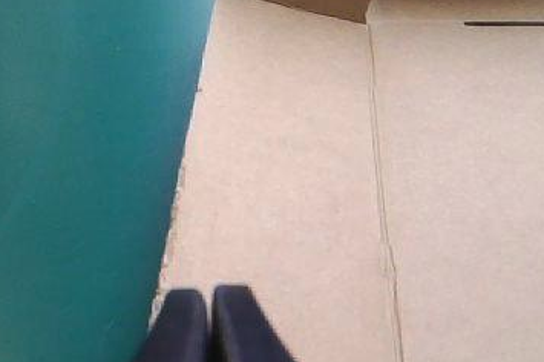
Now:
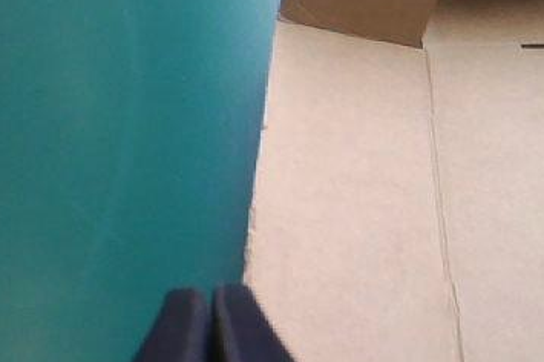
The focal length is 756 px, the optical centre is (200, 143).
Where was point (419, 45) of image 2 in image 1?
[362, 20]
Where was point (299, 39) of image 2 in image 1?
[239, 8]
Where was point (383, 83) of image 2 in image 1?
[325, 54]
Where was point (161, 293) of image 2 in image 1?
[81, 253]
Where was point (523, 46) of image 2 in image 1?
[466, 24]
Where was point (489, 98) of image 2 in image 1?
[431, 71]
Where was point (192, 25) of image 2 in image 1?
out of view
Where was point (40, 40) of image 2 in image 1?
out of view
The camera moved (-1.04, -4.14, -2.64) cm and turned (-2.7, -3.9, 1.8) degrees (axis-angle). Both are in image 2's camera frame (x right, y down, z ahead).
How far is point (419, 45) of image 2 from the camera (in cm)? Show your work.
In image 1: (362, 20)
Lens distortion: small
Corrected for the turn = (362, 20) rotated by (2.7, 3.9, -1.8) degrees = (414, -25)
Shift in y = -25 − 45 = -70 px
Pixels from centre = -25 − 143 = -168 px
Depth = (focal length × move down − pixels from centre × move ahead) ÷ shift = (756 × (-4.14) − (-168) × (-2.64)) ÷ (-70) = (-3129.84 − 443.52) ÷ (-70) = -3573.36 ÷ (-70) = 51.0 cm
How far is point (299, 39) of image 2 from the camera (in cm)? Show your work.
In image 1: (239, 8)
Lens distortion: small
Corrected for the turn = (239, 8) rotated by (2.7, 3.9, -1.8) degrees = (287, -32)
Shift in y = -32 − 39 = -71 px
Pixels from centre = -32 − 143 = -175 px
Depth = (focal length × move down − pixels from centre × move ahead) ÷ shift = (756 × (-4.14) − (-175) × (-2.64)) ÷ (-71) = (-3129.84 − 462) ÷ (-71) = -3591.84 ÷ (-71) = 50.6 cm
